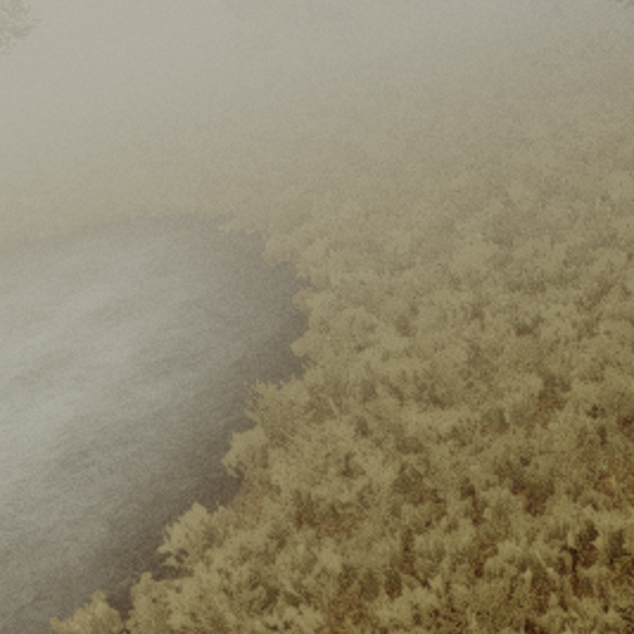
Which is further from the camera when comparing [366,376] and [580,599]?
[366,376]

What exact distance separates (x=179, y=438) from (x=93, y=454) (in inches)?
44.8

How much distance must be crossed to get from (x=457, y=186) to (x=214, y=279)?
5.09 meters

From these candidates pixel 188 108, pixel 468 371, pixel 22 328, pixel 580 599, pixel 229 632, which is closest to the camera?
pixel 580 599

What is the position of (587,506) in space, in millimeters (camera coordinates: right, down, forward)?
(2270, 1572, 6115)

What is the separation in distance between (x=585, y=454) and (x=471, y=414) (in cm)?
162

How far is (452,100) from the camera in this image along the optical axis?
79.8 feet

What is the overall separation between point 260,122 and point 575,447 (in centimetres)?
2488

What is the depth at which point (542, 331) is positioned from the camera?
8727 mm

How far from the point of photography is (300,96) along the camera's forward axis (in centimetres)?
3263

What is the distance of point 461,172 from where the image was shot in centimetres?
1488

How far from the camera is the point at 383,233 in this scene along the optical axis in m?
13.2

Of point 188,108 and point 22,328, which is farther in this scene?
point 188,108

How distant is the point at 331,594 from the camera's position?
644 cm

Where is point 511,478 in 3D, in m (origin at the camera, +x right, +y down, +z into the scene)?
(1.91, 1.54, 7.21)

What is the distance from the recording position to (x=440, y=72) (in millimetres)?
31113

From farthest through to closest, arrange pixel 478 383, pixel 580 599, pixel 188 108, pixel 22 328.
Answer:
pixel 188 108 > pixel 22 328 > pixel 478 383 > pixel 580 599

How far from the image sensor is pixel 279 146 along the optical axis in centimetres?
2366

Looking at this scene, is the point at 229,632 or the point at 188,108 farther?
the point at 188,108

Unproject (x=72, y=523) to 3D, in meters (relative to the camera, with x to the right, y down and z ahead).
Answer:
(-2.52, 2.19, 9.14)

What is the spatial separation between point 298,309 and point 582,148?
24.0ft

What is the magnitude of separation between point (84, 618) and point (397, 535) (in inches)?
106
